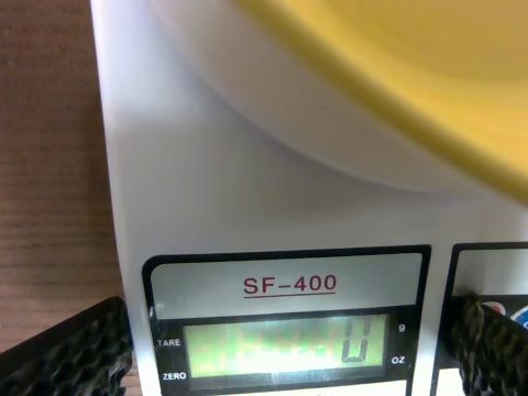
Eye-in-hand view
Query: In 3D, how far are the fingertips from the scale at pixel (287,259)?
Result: About 0.02 m.
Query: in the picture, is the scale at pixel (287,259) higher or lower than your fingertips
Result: Higher.
